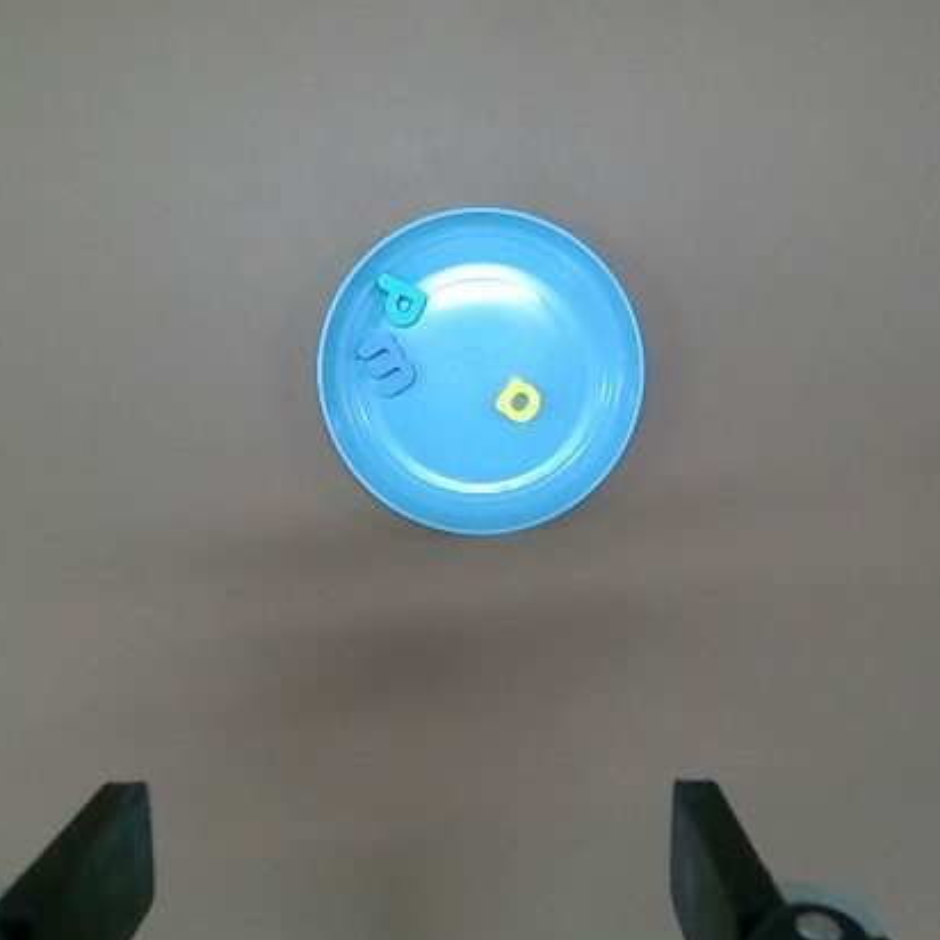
(1) Tell me which way, left or right, the TCP should go for the blue plate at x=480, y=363. Reply in plain English.
Solution: right
(2) Per the end effector's camera, does it need to go up or down to point at the blue plate? Reply in plain English.
Solution: I'd say up.
(3) What's the along-axis gap between the gripper tips and the blue plate? Reply in plain English.
Solution: Roughly 39.6cm ahead of the tips.
